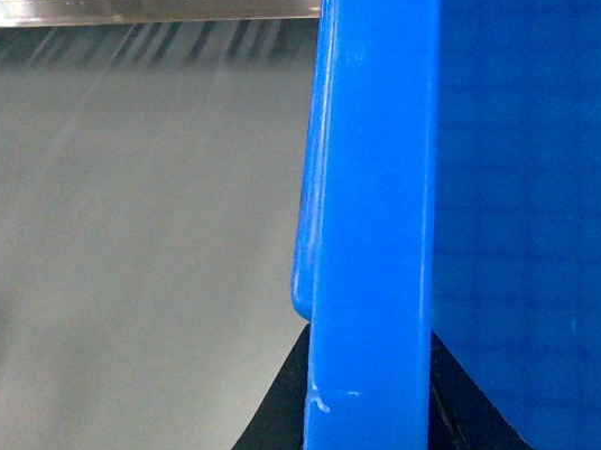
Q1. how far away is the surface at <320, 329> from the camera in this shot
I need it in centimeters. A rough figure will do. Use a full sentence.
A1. The surface at <320, 329> lies at roughly 6 centimeters from the camera.

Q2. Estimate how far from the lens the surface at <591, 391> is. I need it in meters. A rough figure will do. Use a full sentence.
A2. From the viewpoint of this photo, the surface at <591, 391> is 0.19 meters away.

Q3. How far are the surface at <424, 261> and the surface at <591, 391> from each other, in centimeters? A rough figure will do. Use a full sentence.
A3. Between the surface at <424, 261> and the surface at <591, 391>, the distance is 18 centimeters.

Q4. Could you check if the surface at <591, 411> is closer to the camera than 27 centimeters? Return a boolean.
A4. True

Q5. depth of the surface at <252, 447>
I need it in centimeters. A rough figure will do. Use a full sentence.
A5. Along the camera's viewing axis, the surface at <252, 447> is 7 centimeters out.

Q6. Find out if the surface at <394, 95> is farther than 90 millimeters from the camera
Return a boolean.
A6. False

